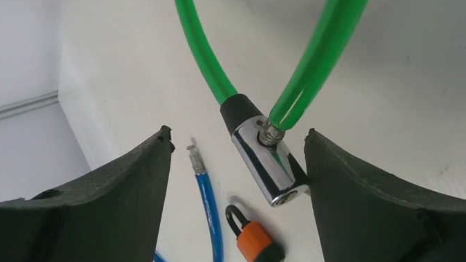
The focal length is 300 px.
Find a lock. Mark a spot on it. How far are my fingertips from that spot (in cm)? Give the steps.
Where the fingertips would meet: pixel (238, 134), depth ≈ 14.9 cm
Lock: pixel (262, 251), depth ≈ 25.7 cm
Forward = object depth − fingertip depth = 25.7 − 14.9 = 10.8 cm
Right of the fingertips ≈ 2.0 cm
Down from the fingertips ≈ 11.4 cm
Straight-line distance = √(forward² + right² + down²) = √(10.8² + 2.0² + 11.4²) = 15.8 cm
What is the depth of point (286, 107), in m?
0.117
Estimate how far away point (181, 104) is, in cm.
31.6
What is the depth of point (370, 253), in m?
0.074
